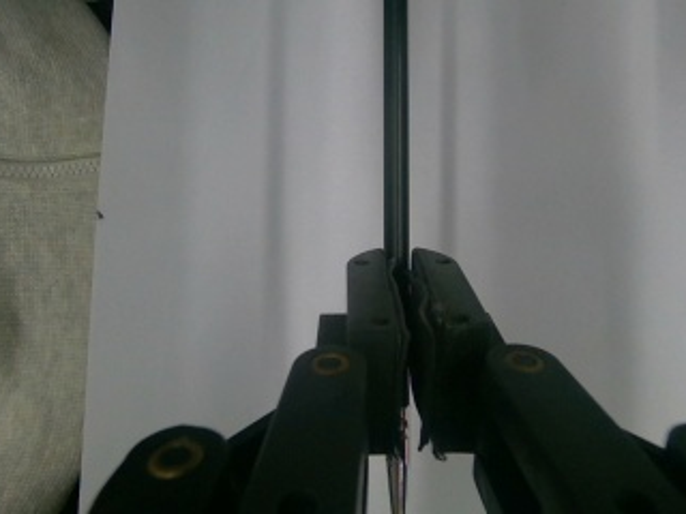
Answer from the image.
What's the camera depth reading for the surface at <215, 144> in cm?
19 centimetres
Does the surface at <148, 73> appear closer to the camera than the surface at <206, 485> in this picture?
no
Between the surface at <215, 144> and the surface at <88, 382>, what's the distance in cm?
11 centimetres
